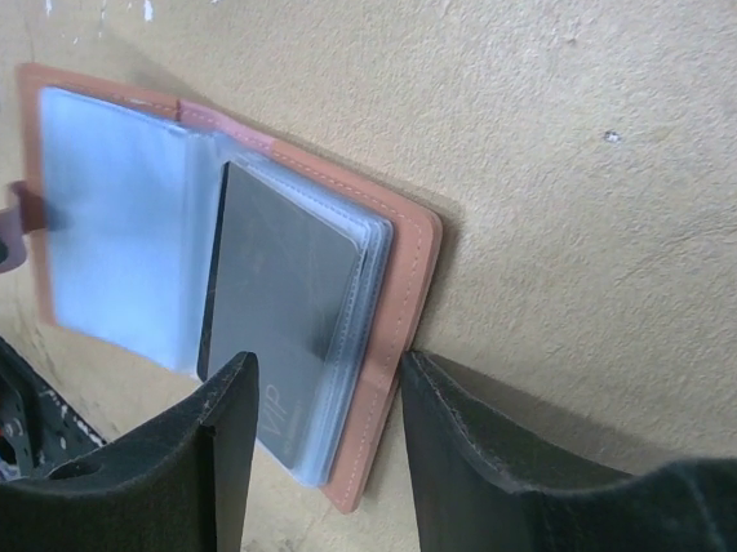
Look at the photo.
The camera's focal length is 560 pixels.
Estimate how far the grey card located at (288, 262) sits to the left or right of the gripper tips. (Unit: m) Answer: It comes to 0.011 m left.
